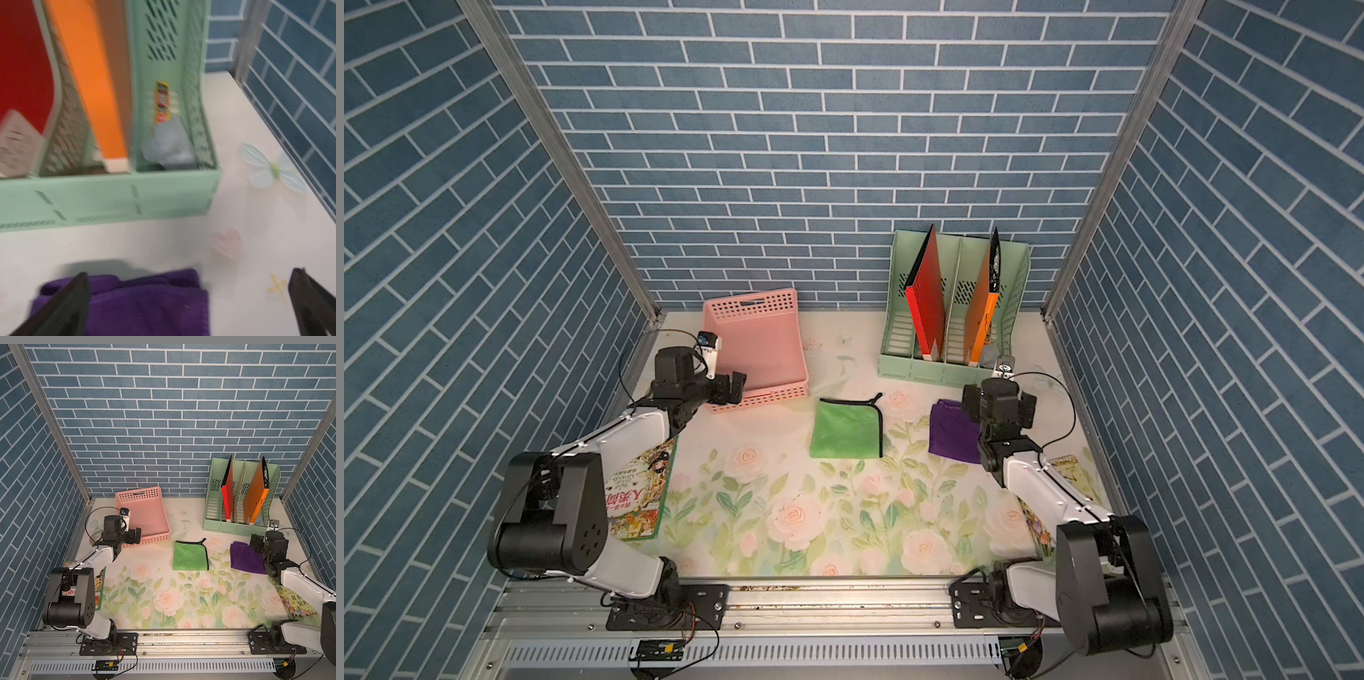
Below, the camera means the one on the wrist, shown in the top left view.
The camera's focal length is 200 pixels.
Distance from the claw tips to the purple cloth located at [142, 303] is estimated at 125 mm.
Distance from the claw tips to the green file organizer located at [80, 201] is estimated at 145 mm.
